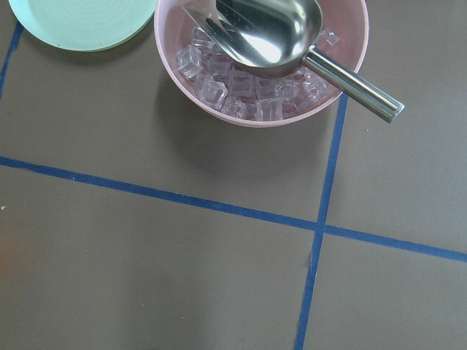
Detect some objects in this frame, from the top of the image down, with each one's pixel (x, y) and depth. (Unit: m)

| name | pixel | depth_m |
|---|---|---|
| pink bowl | [348, 19] | 0.346 |
| light green plate | [74, 25] | 0.402 |
| clear plastic cube | [327, 37] | 0.362 |
| metal scoop | [268, 38] | 0.322 |
| clear plastic cube | [199, 39] | 0.354 |
| clear plastic cube | [190, 63] | 0.345 |
| clear plastic cube | [220, 63] | 0.355 |
| clear plastic cube | [299, 76] | 0.353 |
| clear plastic cube | [240, 83] | 0.354 |
| clear plastic cube | [315, 86] | 0.350 |
| clear plastic cube | [265, 88] | 0.349 |
| clear plastic cube | [287, 89] | 0.350 |
| clear plastic cube | [212, 92] | 0.349 |
| clear plastic cube | [232, 106] | 0.350 |
| clear plastic cube | [268, 109] | 0.346 |

